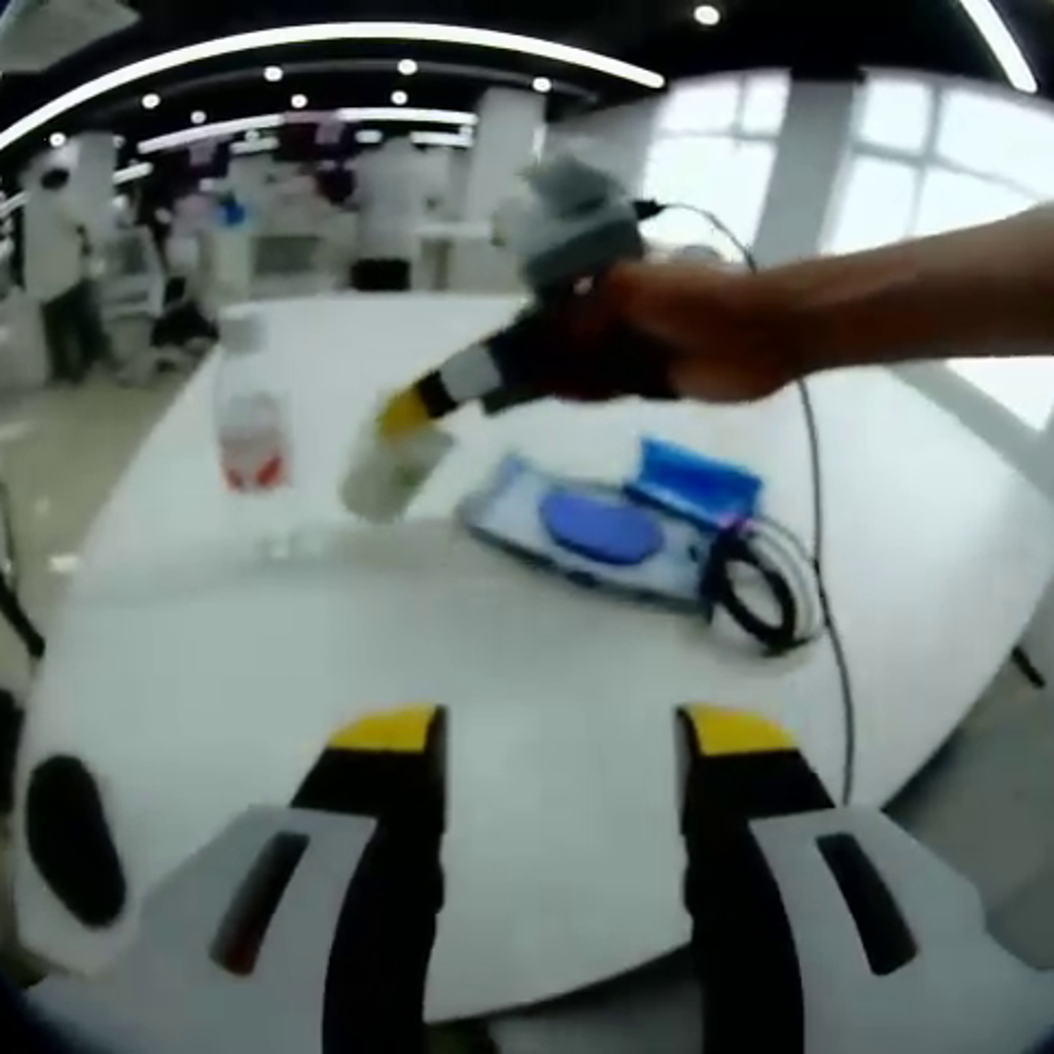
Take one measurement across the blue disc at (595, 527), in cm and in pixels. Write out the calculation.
True size ~ 9.9 cm
Edge pixels: (544, 522), (662, 535)
Apparent size = sqrt((662 - 544)**2 + (535 - 522)**2) = 119 px
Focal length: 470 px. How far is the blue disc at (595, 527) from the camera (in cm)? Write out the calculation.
Distance = focal length * true size / apparent size = 470 * 9.9 / 119 = 39.1 cm
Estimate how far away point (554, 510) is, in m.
0.38
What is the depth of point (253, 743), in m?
0.19
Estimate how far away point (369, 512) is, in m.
0.30
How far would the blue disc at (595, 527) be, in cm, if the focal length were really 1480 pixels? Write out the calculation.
Distance = focal length * true size / apparent size = 1480 * 9.9 / 119 = 123.1 cm
